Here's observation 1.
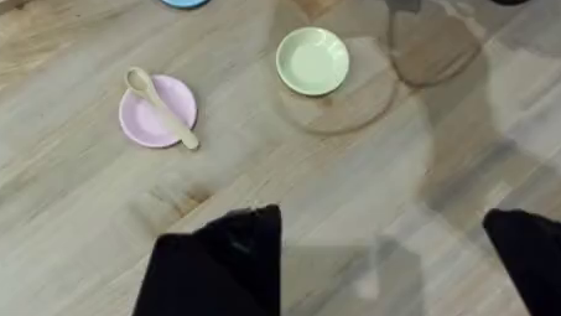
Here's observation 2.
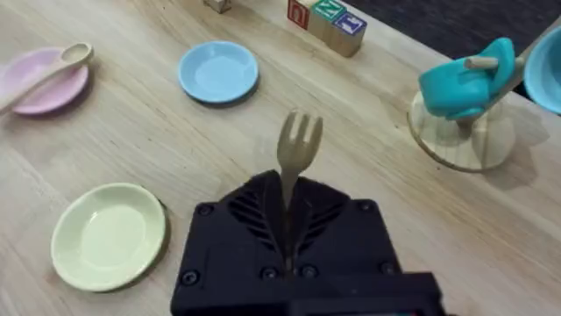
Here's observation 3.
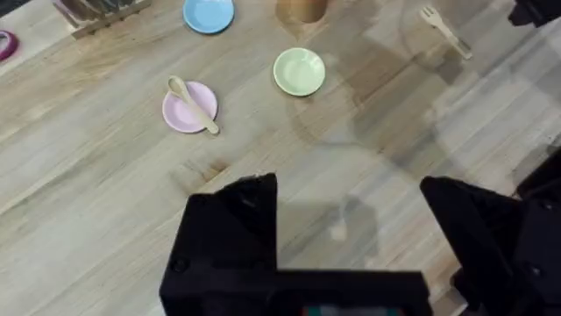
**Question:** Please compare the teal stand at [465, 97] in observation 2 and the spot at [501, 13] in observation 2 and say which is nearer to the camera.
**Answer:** teal stand at [465, 97] in observation 2

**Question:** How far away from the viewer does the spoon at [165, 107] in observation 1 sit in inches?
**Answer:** 18.8

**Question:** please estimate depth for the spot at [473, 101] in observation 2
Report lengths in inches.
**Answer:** 9.3

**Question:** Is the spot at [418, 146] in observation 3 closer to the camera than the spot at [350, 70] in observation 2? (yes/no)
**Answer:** no

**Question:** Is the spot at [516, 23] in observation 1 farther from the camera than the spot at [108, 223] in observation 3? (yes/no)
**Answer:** yes

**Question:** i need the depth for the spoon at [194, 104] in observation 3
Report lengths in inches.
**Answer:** 18.5

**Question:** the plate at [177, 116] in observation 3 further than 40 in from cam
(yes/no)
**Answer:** no

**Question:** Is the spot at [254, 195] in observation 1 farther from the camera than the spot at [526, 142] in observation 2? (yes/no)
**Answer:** yes

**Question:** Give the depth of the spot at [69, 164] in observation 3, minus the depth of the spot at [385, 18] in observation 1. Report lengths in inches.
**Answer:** -2.9

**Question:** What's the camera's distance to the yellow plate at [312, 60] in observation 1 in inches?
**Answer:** 19.8

